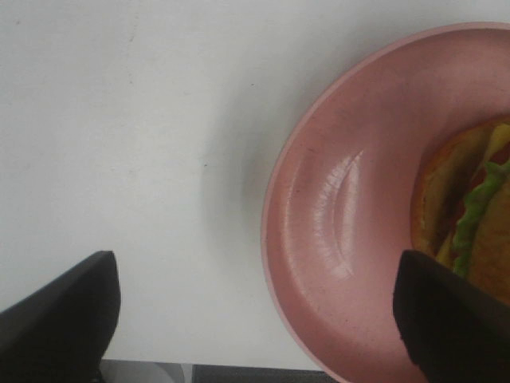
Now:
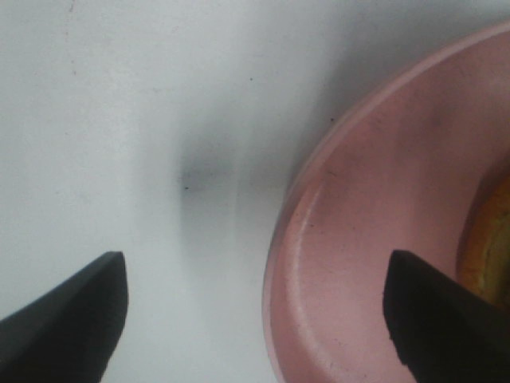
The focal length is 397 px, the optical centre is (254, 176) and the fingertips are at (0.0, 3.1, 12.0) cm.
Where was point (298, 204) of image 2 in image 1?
[287, 172]
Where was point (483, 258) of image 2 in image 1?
[421, 204]
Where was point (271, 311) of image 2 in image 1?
[268, 259]
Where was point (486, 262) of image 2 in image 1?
[423, 206]
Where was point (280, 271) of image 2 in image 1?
[274, 226]
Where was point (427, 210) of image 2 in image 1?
[386, 173]
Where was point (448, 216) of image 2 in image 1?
[402, 177]
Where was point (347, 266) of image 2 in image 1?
[326, 224]
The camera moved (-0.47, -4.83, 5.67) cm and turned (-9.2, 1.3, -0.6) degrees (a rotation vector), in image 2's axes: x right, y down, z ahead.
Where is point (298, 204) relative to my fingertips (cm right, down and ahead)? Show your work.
Match in image 1: (287, 172)
Lens distortion: small
With the camera's turn undone = (287, 172) rotated by (9.2, -1.3, 0.6) degrees = (279, 108)
Parallax in y = 108 - 204 = -96 px
Pixels from centre = 108 - 176 = -68 px
Depth = (focal length · move down - pixels from centre · move ahead) / parallax = (397 · (-4.83) - (-68) · 5.67) / (-96) = (-1917.51 - (-385.56)) / (-96) = -1531.95 / (-96) = 16.0 cm
Right of the camera = (x - centre x) · depth / focal length = (298 - 254) · 16.0 / 397 = 1.8 cm
Down from the camera = (y - centre y) · depth / focal length = (204 - 176) · 16.0 / 397 = 1.1 cm
Offset = (right, down, depth) - fingertips = (1.8, 1.1, 16.0) - (0.0, 3.1, 12.0) = (1.8, -2.0, 4.0) cm
Would closing now pinch that exact spot? no
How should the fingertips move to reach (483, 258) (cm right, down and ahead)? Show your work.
Match in image 1: (421, 204)
Lens distortion: small
With the camera's turn undone = (421, 204) rotated by (9.2, -1.3, 0.6) degrees = (411, 142)
Parallax in y = 142 - 258 = -116 px
Pixels from centre = 142 - 176 = -34 px
Depth = (focal length · move down - pixels from centre · move ahead) / parallax = (397 · (-4.83) - (-34) · 5.67) / (-116) = (-1917.51 - (-192.78)) / (-116) = -1724.73 / (-116) = 14.9 cm
Right of the camera = (x - centre x) · depth / focal length = (483 - 254) · 14.9 / 397 = 8.6 cm
Down from the camera = (y - centre y) · depth / focal length = (258 - 176) · 14.9 / 397 = 3.1 cm
Offset = (right, down, depth) - fingertips = (8.6, 3.1, 14.9) - (0.0, 3.1, 12.0) = (8.6, 0.0, 2.9) cm
Would closing now pinch that exact spot? no
